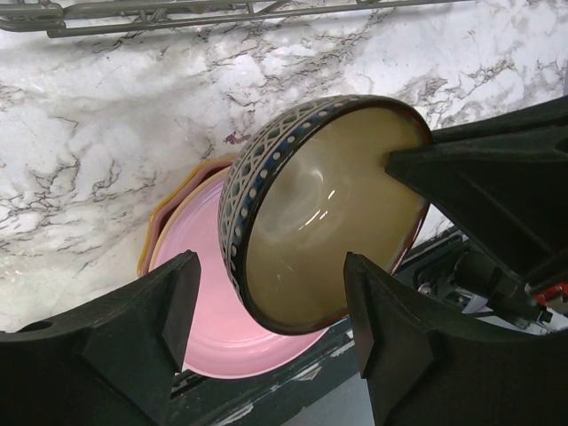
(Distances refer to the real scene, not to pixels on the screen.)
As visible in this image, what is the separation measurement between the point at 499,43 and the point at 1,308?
0.615 metres

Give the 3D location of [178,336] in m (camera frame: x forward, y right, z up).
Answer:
(0.119, -0.037, -0.041)

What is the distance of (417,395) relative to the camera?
7.1 cm

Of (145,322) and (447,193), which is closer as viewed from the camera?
(145,322)

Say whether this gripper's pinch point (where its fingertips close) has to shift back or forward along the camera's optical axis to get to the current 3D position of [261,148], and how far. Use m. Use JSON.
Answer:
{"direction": "back", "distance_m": 0.024}

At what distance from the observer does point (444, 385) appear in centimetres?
6.1

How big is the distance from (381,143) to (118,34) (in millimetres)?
209

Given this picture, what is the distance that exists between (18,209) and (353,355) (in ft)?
1.358

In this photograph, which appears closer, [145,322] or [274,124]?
[145,322]

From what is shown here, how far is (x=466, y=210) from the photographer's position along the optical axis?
6.25 inches

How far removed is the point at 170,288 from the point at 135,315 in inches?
1.01

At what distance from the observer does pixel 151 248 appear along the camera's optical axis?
257 mm

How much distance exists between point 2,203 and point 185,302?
201 mm

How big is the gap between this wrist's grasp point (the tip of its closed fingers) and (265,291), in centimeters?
1.8

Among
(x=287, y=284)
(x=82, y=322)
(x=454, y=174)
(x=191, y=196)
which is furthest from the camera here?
(x=191, y=196)

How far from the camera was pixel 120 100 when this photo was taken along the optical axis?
25.9 cm

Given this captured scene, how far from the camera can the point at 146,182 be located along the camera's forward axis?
0.284 m

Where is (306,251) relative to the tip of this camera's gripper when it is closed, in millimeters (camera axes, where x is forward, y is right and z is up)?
(45, 18, 0)

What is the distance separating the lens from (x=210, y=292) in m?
0.288

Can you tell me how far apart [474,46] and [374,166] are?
0.374m

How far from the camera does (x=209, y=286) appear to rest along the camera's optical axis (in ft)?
0.939

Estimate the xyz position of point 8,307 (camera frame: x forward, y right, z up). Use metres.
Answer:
(0.258, -0.209, -0.068)

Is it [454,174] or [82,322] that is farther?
[454,174]

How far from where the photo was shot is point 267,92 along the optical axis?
1.036ft

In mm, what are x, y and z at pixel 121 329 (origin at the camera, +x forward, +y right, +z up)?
(77, -37, -25)

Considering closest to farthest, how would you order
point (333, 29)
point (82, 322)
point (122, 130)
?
point (82, 322) → point (122, 130) → point (333, 29)

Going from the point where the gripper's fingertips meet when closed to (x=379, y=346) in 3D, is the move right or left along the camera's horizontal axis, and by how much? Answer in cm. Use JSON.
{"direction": "right", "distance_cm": 3.3}
